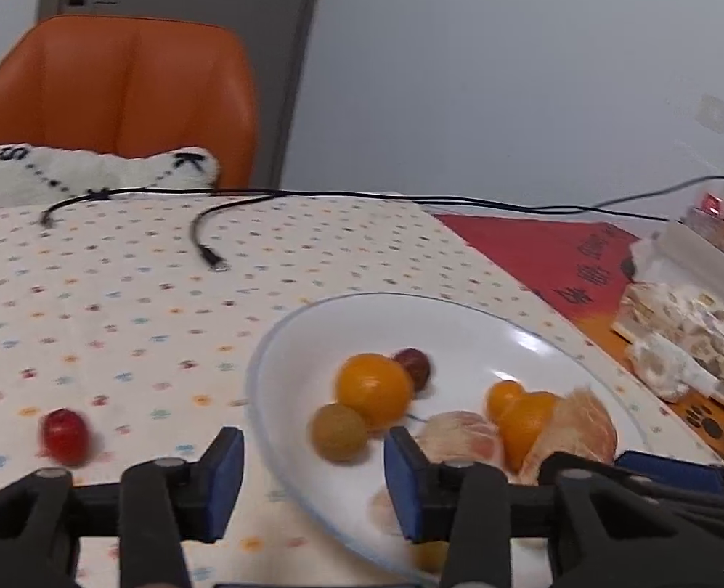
Between point (x=338, y=70) and point (x=160, y=289), which is further from where the shot was taken? Reply in plain English.
Looks like point (x=338, y=70).
distance from camera to point (x=322, y=244)? Reply in plain English.
I'd say 471 millimetres.
Camera-to-point (x=62, y=144) range? Reply in plain English.
Roughly 769 millimetres from the viewpoint.
Which one is less deep in the scene, point (x=82, y=30) or point (x=286, y=343)? Reply in plain English.
Point (x=286, y=343) is nearer the lens.
What's the depth to point (x=239, y=421)? Reply in plain English.
It's about 259 millimetres away.
distance point (x=62, y=144) and point (x=160, y=289)
Reply in plain English.
About 603 millimetres, straight-line.
Point (x=322, y=244) to point (x=286, y=343), how far? Reply in plain English.
216 millimetres
